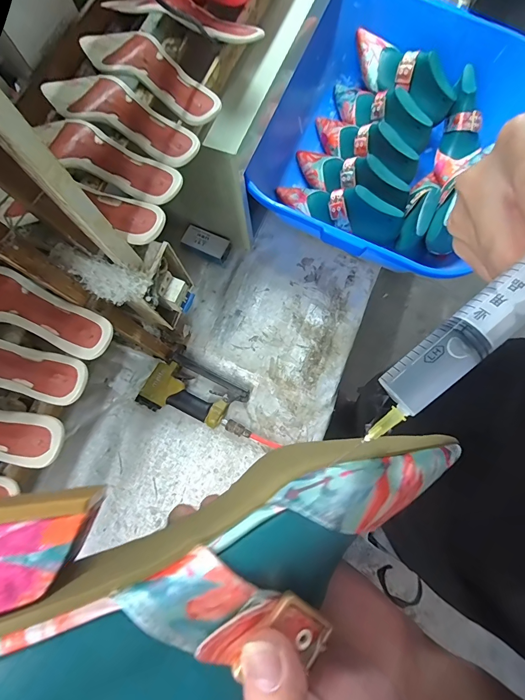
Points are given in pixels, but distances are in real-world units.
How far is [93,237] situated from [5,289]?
0.159 meters

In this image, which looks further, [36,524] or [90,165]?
[90,165]

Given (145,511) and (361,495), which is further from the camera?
(145,511)

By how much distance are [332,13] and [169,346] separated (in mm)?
803

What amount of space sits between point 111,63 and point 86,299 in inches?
13.50

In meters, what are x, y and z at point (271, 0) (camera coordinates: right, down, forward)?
(0.015, -0.569, 0.562)

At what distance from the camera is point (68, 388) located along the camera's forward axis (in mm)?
411

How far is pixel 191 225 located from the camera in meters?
0.779

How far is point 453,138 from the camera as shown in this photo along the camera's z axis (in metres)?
0.744

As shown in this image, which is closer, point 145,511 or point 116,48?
point 116,48

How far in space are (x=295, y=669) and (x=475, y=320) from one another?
0.155 meters

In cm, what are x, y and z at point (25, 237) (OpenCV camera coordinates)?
(-30.7, -14.7, 44.9)

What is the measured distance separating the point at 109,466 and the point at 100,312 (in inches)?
14.73

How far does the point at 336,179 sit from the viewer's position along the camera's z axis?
74.3 centimetres

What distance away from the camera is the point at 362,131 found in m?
0.737

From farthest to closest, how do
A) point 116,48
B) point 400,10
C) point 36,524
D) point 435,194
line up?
point 400,10, point 435,194, point 116,48, point 36,524

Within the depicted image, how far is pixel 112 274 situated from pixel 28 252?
0.098 m

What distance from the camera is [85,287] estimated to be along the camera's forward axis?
1.413 ft

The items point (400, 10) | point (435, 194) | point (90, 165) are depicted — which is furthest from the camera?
point (400, 10)

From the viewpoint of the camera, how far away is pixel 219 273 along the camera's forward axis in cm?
77.9

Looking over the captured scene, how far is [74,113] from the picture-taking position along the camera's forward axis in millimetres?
467

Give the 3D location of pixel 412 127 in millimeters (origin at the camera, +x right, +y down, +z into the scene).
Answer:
(310, -460, 714)

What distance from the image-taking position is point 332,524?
0.147 m
